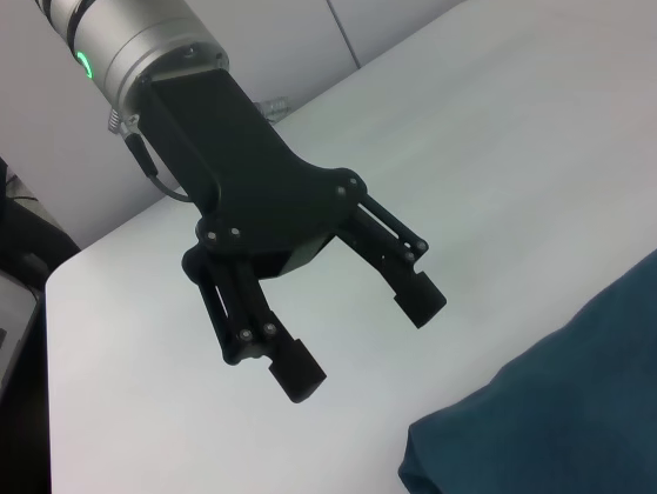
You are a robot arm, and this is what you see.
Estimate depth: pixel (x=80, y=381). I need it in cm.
Maybe 61.1 cm.
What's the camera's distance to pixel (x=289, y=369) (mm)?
260 mm from the camera.
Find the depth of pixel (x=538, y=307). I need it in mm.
It's 432 mm away.
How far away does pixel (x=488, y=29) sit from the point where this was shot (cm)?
Depth: 75.0 cm.
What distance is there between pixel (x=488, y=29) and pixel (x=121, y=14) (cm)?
Best guess: 53.0 cm.
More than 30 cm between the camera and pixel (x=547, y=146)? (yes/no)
Yes
